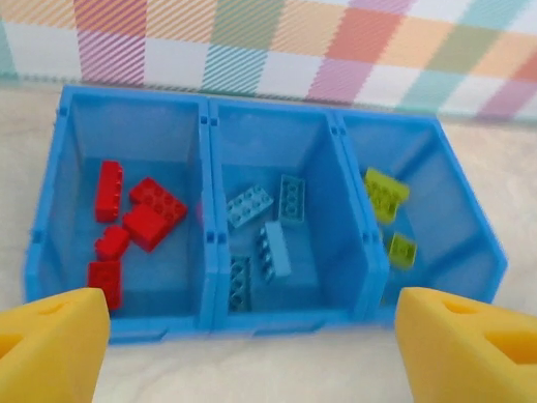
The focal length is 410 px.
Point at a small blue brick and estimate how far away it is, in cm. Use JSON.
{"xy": [248, 205], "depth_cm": 49.2}
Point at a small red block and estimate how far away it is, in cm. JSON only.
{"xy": [111, 248], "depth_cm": 40.8}
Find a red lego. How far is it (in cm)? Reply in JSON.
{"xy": [111, 179], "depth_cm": 45.5}
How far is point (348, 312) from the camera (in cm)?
40.4
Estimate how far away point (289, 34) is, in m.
0.574
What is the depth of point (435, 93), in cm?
71.1
